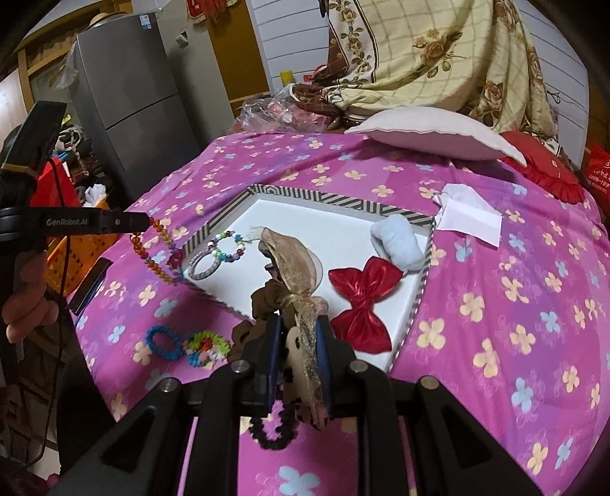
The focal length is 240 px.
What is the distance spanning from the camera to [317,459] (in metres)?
0.151

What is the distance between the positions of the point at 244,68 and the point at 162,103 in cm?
53.1

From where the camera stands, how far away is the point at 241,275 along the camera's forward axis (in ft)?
1.053

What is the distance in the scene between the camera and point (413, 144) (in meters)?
0.434

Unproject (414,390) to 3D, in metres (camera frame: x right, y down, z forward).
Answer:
(0.041, 0.044, 0.063)

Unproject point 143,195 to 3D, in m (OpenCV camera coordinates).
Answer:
(-0.535, -0.230, 0.682)

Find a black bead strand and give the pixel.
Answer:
(273,431)

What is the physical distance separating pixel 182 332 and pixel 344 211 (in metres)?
0.298

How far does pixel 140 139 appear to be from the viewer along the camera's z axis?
38.52 inches

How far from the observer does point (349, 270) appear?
26.0 centimetres

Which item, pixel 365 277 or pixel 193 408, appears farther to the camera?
pixel 365 277

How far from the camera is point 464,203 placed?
307mm

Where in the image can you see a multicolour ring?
(206,345)

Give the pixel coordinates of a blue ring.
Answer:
(164,342)

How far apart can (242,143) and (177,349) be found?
2.427 ft

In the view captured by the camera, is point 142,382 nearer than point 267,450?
No

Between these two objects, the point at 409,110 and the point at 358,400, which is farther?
the point at 409,110

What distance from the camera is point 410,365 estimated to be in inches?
7.59

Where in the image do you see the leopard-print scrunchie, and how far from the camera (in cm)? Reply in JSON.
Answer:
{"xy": [294, 290], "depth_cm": 12.9}

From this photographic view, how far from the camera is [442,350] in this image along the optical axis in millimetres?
193

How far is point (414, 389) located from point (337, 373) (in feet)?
0.093
